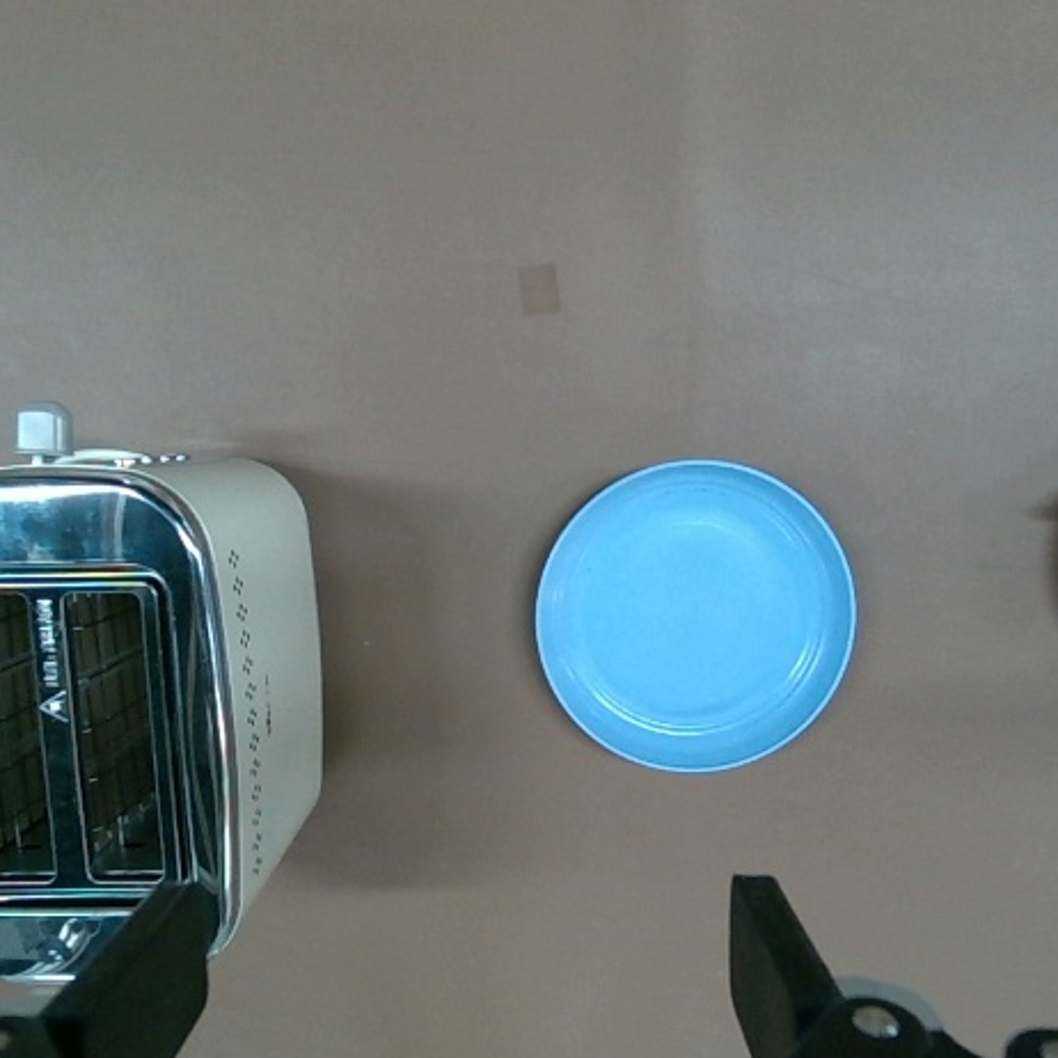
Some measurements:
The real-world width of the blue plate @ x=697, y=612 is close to 19.9 centimeters.
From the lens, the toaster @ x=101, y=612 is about 41.8 centimeters away.
